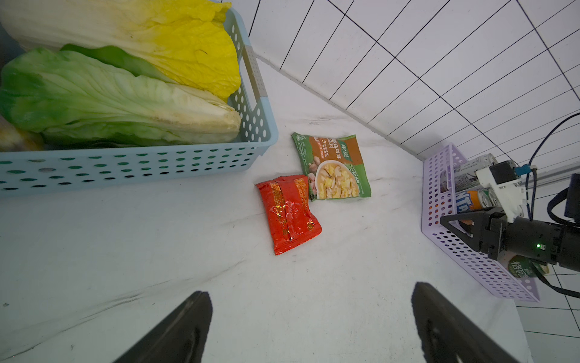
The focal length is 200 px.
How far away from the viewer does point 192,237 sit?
9.29 inches

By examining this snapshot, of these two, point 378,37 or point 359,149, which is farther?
point 359,149

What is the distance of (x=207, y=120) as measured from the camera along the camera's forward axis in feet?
0.698

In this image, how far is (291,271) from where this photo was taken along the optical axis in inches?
11.10

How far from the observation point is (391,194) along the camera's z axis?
0.460 metres

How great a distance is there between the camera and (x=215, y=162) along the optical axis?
0.788 feet

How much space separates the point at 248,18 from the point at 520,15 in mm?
453

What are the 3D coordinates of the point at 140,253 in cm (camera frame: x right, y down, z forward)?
(-16.2, 6.9, 20.8)

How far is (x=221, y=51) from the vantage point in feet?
0.737

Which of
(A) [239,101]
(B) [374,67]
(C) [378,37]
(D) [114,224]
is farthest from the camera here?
(B) [374,67]

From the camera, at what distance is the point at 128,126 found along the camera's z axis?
0.187 meters

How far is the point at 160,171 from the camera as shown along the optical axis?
0.711 feet

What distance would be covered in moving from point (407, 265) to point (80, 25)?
551mm

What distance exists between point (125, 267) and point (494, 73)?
66.2cm

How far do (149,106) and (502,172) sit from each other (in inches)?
19.45

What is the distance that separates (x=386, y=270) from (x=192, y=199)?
342 millimetres

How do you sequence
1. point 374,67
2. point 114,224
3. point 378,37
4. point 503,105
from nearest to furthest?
point 114,224 → point 378,37 → point 374,67 → point 503,105

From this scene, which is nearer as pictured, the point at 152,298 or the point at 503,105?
the point at 152,298

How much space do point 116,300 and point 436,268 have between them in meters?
0.550

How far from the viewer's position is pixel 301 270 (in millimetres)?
290

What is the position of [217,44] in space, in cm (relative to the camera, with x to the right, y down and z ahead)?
(-8.9, -14.1, 22.3)

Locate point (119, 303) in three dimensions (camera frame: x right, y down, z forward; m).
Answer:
(-0.167, 0.105, 0.188)
